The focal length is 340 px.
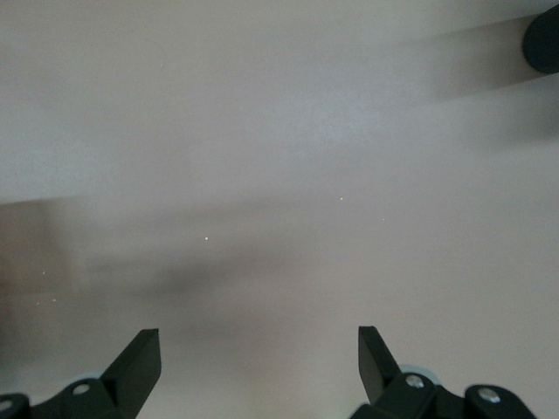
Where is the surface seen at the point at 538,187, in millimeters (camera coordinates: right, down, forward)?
(437, -40, 569)

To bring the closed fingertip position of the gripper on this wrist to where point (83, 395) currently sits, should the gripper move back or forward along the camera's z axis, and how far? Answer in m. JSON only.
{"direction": "back", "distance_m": 0.063}

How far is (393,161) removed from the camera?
0.570 meters

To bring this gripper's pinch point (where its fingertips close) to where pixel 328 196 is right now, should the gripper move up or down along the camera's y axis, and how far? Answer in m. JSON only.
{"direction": "up", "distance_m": 0.084}

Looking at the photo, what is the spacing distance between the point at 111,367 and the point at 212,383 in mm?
588

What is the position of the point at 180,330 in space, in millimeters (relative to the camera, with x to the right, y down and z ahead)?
(-190, 224, 631)

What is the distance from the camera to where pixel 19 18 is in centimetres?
54.9

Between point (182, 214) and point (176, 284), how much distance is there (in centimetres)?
13.1

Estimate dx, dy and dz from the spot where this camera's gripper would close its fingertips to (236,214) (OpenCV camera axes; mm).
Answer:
(-68, -54, 429)

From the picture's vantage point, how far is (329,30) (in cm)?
53.9

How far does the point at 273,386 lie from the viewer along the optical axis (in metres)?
0.645

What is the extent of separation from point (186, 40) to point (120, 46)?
0.111 meters

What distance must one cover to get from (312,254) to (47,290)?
497 millimetres

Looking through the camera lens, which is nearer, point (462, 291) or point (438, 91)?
point (438, 91)

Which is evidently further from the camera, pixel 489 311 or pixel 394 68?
pixel 489 311

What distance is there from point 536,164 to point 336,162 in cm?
33.6

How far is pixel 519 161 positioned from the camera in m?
0.563

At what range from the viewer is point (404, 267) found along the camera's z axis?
60.0cm

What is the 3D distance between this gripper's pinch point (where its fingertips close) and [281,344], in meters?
0.504

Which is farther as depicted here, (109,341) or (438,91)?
(109,341)

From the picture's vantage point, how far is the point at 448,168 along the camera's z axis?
1.868 feet

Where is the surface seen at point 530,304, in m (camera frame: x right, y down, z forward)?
(0.449, 0.169, 0.604)

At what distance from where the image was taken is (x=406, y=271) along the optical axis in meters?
0.601

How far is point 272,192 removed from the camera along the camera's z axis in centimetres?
58.4

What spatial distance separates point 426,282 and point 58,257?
67.1cm
